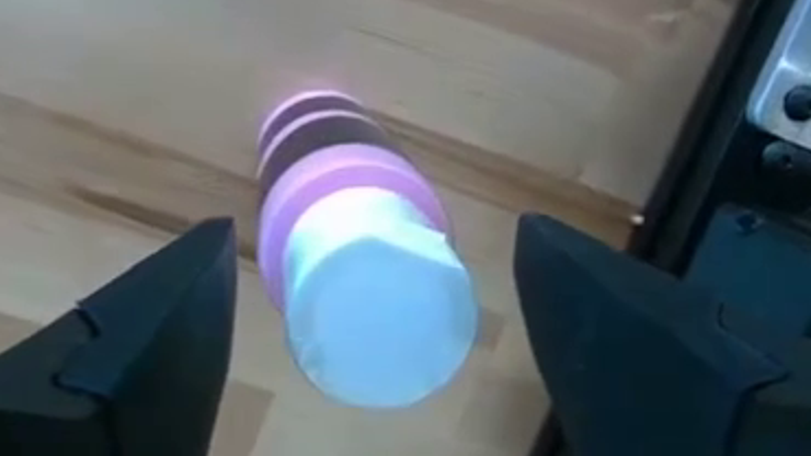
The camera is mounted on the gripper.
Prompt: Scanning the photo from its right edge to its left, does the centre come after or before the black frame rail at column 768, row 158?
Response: after

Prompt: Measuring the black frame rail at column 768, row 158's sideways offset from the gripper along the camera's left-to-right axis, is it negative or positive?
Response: positive

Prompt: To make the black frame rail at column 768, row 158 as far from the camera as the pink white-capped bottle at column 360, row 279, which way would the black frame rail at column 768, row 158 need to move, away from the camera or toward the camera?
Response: toward the camera

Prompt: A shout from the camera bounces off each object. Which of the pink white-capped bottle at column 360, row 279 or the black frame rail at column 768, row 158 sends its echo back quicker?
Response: the pink white-capped bottle

